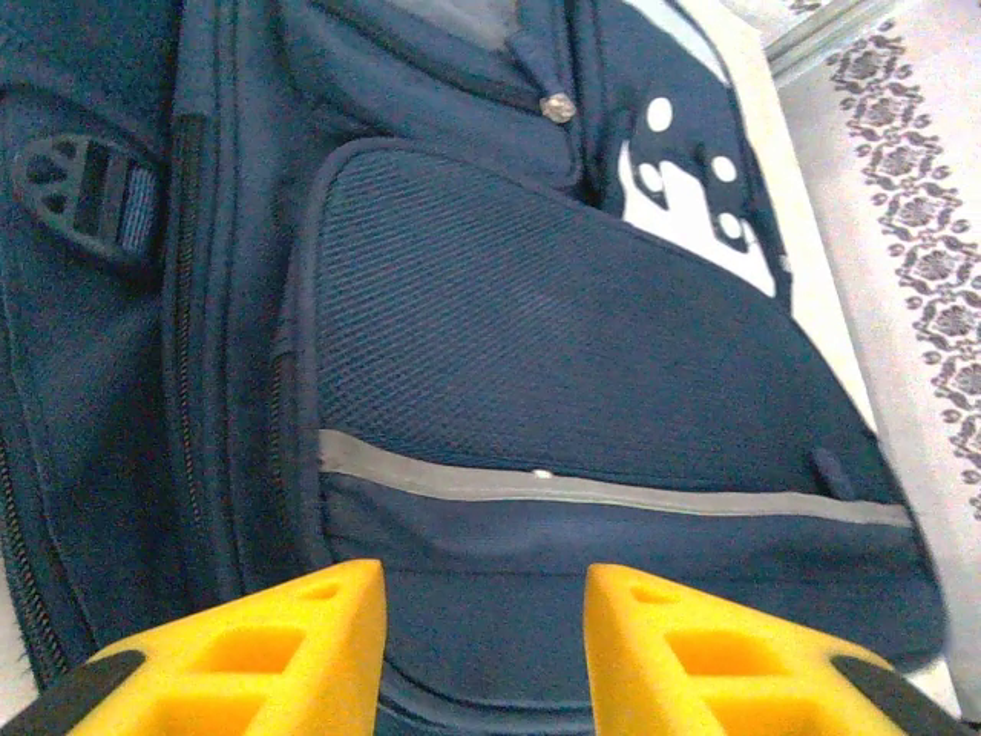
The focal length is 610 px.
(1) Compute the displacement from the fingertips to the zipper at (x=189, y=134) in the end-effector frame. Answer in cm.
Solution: 7.8 cm to the left, 5.9 cm up and 9.8 cm forward
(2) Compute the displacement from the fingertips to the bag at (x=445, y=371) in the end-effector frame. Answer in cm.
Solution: 1.0 cm to the left, 0.7 cm up and 6.5 cm forward
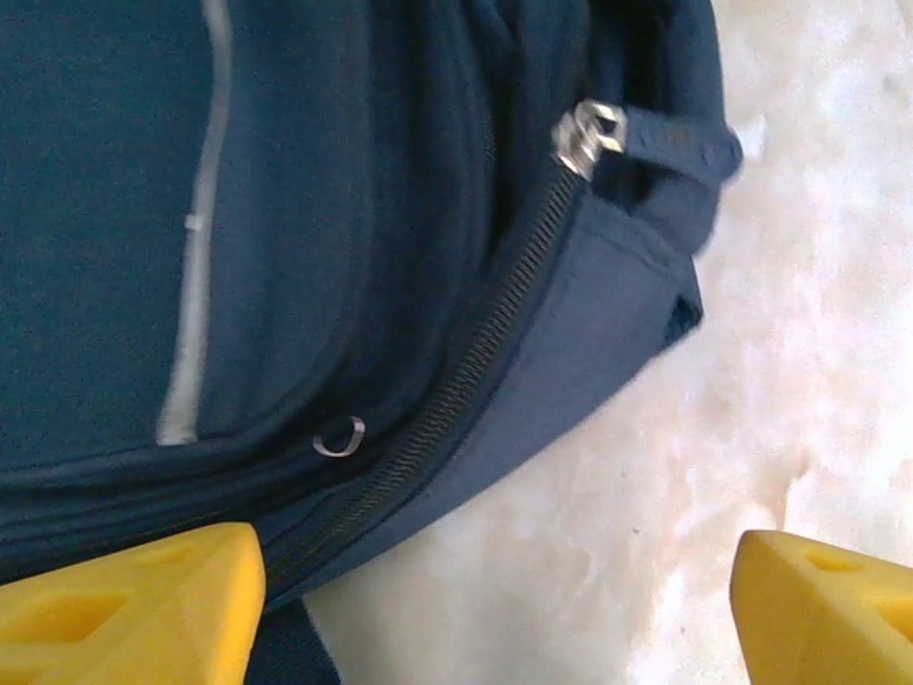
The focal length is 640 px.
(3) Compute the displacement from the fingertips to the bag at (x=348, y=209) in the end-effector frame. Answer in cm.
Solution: 3.8 cm to the left, 2.7 cm up and 9.1 cm forward
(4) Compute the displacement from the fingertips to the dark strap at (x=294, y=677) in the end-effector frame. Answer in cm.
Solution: 5.8 cm to the left, 9.9 cm down and 5.1 cm forward
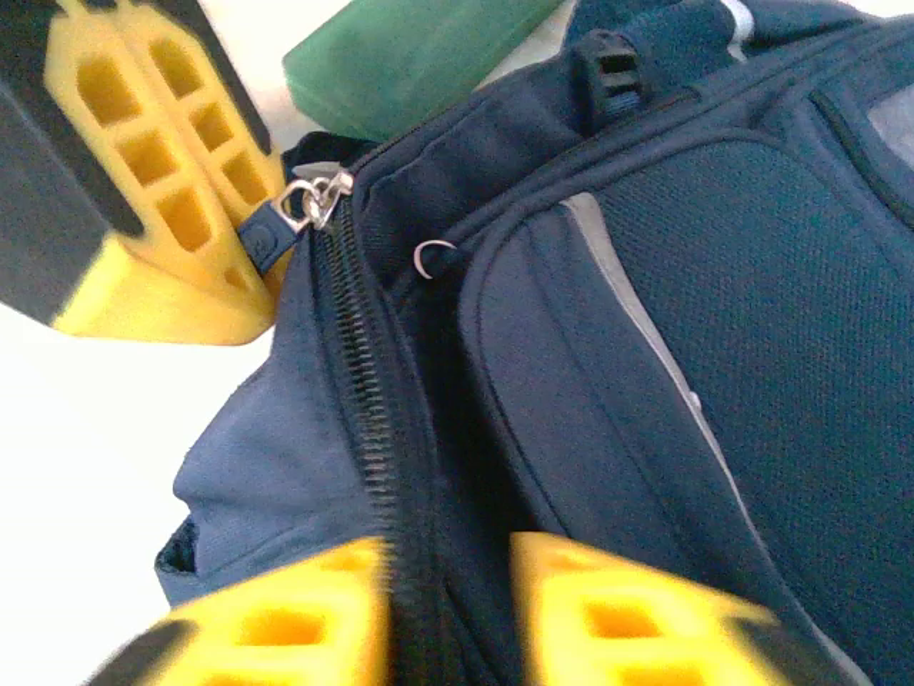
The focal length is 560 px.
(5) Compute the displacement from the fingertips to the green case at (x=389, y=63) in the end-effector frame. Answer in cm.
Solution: 3.2 cm to the left, 7.9 cm up and 23.3 cm forward
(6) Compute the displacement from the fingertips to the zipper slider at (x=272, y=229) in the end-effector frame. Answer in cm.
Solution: 3.8 cm to the left, 4.5 cm up and 4.5 cm forward
